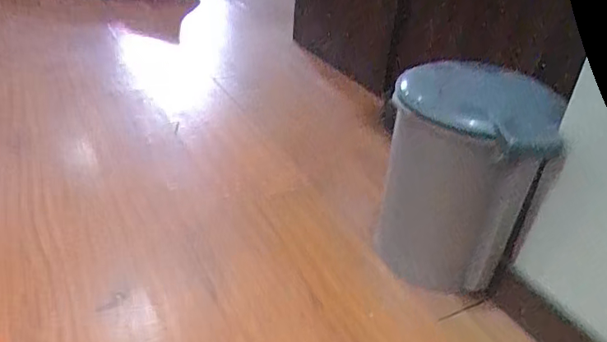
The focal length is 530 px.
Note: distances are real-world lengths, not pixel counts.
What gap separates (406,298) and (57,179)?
32.48 inches

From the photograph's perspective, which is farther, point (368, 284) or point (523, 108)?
point (368, 284)

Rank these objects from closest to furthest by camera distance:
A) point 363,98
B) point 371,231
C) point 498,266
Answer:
point 498,266 < point 371,231 < point 363,98

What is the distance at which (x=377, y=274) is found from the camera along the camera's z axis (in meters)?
0.878

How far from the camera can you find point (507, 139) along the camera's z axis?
27.23 inches

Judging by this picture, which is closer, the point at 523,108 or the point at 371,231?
the point at 523,108

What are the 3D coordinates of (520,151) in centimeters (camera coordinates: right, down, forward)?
(28.6, -2.5, 69.5)

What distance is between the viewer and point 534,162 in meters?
0.703

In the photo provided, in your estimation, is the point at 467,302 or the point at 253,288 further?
the point at 253,288

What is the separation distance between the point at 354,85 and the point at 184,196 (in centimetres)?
51.2

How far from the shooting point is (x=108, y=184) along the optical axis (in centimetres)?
122.5

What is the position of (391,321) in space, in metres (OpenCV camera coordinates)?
(0.135, 0.229, 0.803)

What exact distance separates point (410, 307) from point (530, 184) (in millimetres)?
266

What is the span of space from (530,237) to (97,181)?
93.1 cm

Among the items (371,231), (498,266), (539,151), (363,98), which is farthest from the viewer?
(363,98)

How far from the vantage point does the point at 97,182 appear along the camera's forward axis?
4.025 feet

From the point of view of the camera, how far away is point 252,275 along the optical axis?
1.024m

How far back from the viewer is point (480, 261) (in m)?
0.812

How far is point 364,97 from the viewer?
1.393 meters

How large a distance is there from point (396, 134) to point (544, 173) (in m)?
0.243

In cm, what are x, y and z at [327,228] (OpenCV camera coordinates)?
(4.5, 10.7, 97.6)

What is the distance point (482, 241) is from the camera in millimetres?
795
